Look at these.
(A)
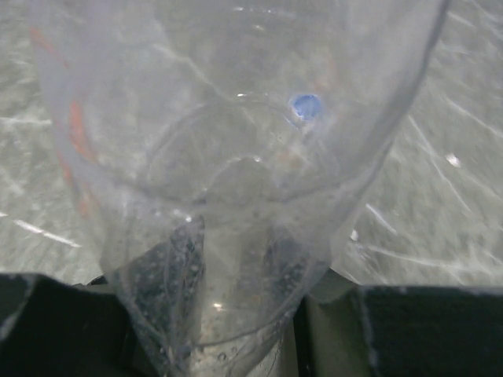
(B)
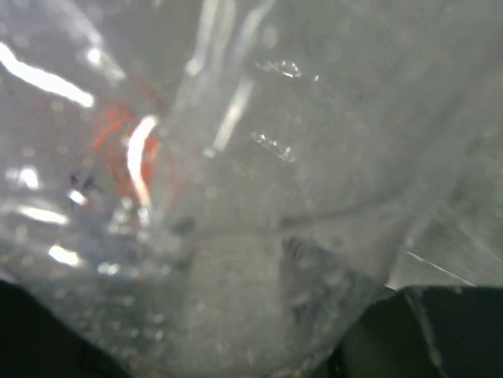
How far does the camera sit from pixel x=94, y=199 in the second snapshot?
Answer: about 24.3 cm
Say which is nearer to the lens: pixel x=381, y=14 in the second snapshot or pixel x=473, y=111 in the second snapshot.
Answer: pixel x=473, y=111 in the second snapshot
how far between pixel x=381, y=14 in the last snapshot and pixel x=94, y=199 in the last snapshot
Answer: about 28.7 cm
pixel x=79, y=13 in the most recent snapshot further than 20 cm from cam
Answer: yes
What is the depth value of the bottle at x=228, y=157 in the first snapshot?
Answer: about 26.8 cm
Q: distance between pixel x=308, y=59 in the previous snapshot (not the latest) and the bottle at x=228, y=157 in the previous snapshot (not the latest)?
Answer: about 12.4 cm
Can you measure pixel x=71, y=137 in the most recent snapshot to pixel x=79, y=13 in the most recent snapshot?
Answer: about 16.0 cm
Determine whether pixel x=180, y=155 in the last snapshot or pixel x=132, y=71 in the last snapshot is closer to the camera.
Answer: pixel x=180, y=155 in the last snapshot
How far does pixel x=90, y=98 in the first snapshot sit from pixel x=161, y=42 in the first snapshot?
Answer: about 9.1 cm
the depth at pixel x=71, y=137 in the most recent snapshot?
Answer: about 28.1 cm
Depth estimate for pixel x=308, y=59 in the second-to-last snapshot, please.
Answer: about 29.2 cm
